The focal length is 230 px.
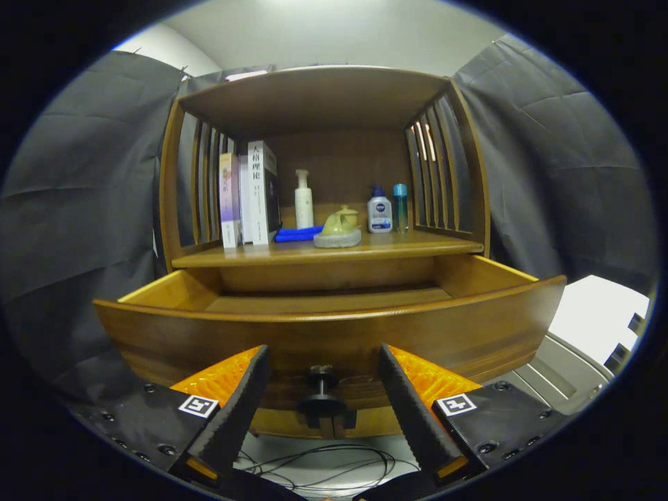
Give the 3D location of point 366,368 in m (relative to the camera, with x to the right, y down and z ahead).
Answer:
(0.025, 0.100, 0.148)

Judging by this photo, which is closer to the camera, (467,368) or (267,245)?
(467,368)

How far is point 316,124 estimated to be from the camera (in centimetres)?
56.1

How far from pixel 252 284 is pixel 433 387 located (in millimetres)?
451

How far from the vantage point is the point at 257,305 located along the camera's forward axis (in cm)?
40.2

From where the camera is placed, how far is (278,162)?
639 millimetres

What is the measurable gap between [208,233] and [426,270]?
50.2cm

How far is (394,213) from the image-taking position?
0.593 metres

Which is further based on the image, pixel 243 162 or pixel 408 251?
pixel 243 162

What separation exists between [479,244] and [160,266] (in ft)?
3.623

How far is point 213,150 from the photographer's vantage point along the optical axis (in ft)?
1.537

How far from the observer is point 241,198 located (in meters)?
0.489

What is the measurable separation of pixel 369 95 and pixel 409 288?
19.75 inches

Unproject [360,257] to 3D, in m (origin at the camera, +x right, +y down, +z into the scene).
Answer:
(0.037, 0.011, 0.320)

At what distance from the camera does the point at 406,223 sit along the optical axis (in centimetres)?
58.2

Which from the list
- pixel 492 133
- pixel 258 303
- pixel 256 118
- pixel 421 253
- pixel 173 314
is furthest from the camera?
pixel 492 133

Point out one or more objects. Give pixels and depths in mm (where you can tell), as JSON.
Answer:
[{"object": "dark round knob", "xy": [322, 393]}, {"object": "top shelf", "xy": [315, 90], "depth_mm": 364}, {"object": "blue cloth", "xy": [298, 234], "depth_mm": 503}, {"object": "slim teal bottle", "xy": [400, 207], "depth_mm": 571}, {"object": "white pump bottle", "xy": [303, 200], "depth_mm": 551}, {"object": "dish", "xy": [337, 229], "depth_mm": 365}]

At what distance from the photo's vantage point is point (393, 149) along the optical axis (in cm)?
63.7
